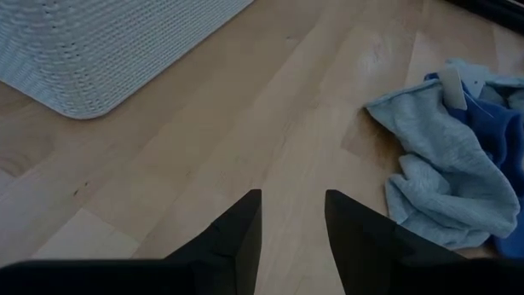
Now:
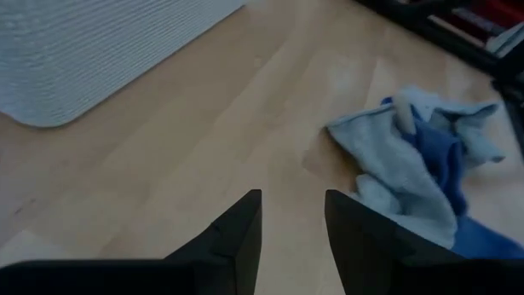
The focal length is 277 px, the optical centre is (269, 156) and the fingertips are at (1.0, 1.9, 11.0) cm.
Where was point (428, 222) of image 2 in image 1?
[483, 203]
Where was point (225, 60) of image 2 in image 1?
[255, 44]
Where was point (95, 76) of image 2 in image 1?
[129, 66]
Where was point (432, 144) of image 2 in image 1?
[487, 119]
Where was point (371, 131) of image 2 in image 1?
[414, 109]
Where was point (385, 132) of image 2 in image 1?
[431, 109]
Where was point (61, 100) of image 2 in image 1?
[98, 91]
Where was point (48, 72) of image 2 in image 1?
[84, 64]
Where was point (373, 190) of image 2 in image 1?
[419, 171]
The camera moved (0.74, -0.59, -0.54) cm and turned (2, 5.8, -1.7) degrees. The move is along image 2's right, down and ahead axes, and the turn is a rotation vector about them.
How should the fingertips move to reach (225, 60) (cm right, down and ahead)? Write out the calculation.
Match in image 1: (255, 44)
Lens distortion: small
Corrected for the turn = (255, 44) rotated by (-2, -5.8, 1.7) degrees = (230, 53)
Disparity in y = 53 − 60 = -7 px, too small to triangulate
Depth by eye ≈ 30.1 cm
Right of the camera = (x − centre x) × depth / focal length = (225 − 269) × 30.1 / 277 = -4.8 cm
Down from the camera = (y − centre y) × depth / focal length = (60 − 156) × 30.1 / 277 = -10.4 cm
Offset = (right, down, depth) − fingertips = (-4.8, -10.4, 30.1) − (1.0, 1.9, 11.0) = (-5.8, -12.3, 19.1) cm
Between the fingers? no
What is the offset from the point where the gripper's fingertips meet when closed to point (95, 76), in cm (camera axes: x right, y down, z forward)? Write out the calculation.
Match in image 1: (129, 66)
Lens distortion: small
Corrected for the turn = (129, 66) rotated by (-2, -5.8, 1.7) degrees = (96, 67)
Disparity in y = 67 − 76 = -9 px, too small to triangulate
Depth by eye ≈ 19.7 cm
Right of the camera = (x − centre x) × depth / focal length = (95 − 269) × 19.7 / 277 = -12.4 cm
Down from the camera = (y − centre y) × depth / focal length = (76 − 156) × 19.7 / 277 = -5.7 cm
Offset = (right, down, depth) − fingertips = (-12.4, -5.7, 19.7) − (1.0, 1.9, 11.0) = (-13.4, -7.6, 8.7) cm
Between the fingers? no
